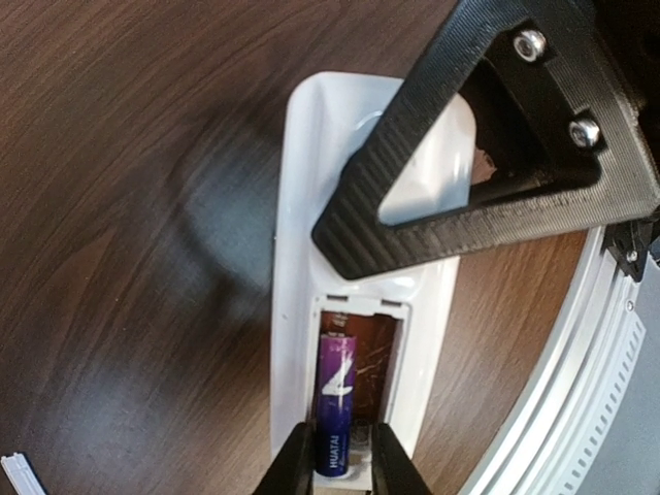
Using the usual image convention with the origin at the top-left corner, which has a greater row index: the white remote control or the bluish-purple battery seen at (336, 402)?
the bluish-purple battery

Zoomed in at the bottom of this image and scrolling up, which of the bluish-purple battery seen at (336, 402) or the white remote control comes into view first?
the bluish-purple battery

